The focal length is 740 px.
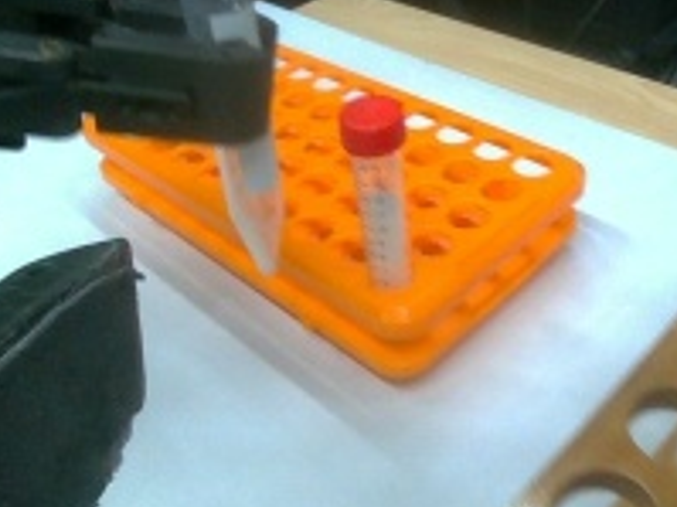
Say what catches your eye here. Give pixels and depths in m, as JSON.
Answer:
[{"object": "wooden rack", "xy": [658, 501], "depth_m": 0.154}]

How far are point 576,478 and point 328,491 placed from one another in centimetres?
12.4

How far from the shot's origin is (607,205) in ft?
1.194

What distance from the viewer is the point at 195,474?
28.3cm

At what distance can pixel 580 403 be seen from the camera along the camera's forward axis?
0.277 metres

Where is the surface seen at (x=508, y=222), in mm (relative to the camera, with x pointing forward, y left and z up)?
(289, -68, 12)

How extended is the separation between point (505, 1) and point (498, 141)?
135.7 centimetres

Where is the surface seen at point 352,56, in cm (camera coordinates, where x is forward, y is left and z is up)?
(53.0, -1.1, 14.2)

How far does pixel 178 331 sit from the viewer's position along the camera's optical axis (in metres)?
0.342

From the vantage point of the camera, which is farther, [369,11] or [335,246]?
[369,11]

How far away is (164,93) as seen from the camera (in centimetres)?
16.9

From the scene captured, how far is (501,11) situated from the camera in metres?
1.586

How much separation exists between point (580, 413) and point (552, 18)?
4.954 feet

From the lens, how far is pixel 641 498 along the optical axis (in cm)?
15.9

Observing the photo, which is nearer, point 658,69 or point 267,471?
point 267,471

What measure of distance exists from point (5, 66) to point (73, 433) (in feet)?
0.337

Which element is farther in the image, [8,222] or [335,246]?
[8,222]

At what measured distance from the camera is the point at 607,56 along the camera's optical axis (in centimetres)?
161.7
